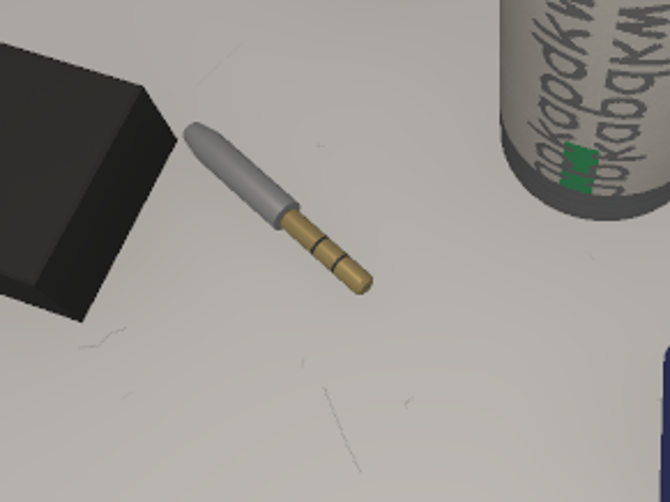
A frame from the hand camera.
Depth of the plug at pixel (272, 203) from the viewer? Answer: Roughly 25cm.
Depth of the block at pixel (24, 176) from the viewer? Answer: Roughly 24cm.
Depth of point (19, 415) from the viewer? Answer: Roughly 24cm.
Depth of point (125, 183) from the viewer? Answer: Roughly 25cm.
